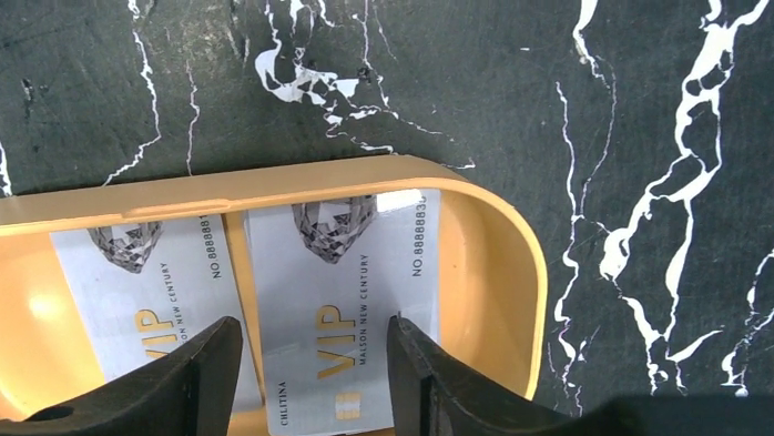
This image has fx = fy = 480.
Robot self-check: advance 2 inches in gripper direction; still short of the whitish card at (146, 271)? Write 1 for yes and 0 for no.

0

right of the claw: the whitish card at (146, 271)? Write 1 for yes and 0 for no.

0

